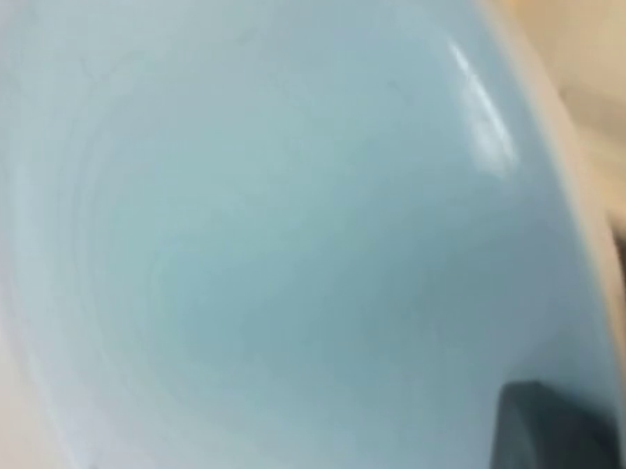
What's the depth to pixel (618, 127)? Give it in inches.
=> Its depth is about 14.3 inches.
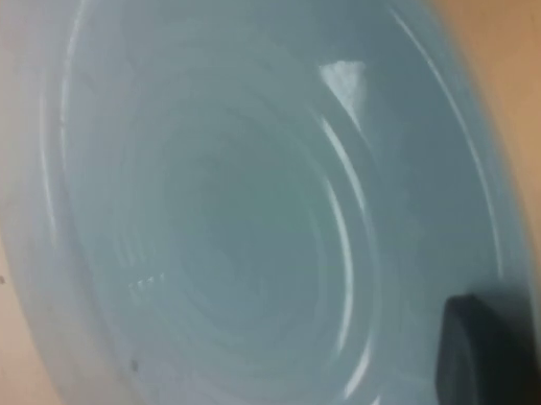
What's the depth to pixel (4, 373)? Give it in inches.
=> Its depth is about 10.8 inches.
